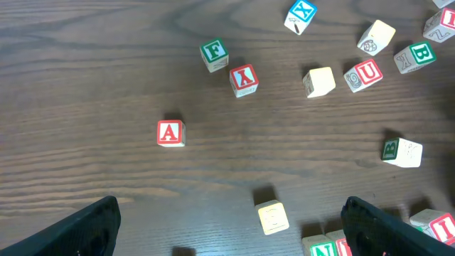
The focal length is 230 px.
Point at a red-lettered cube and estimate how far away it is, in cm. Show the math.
Pixel: (171, 136)
Endpoints: (157, 133), (185, 133)
Size in pixels = 185 - 157 = 28 px
True size: about 3.4 cm
Depth = focal length * true size / size in pixels = 230 * 3.4 / 28 = 27.9 cm
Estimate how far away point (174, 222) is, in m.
0.297
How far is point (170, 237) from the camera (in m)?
0.294
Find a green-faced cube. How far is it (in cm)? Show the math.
Pixel: (214, 50)
Endpoints: (208, 42), (221, 67)
Size in pixels = sqrt((221 - 208)^2 + (67 - 42)^2) = 28 px
True size: about 3.8 cm
Depth = focal length * true size / size in pixels = 230 * 3.8 / 28 = 31.2 cm
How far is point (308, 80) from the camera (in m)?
0.312
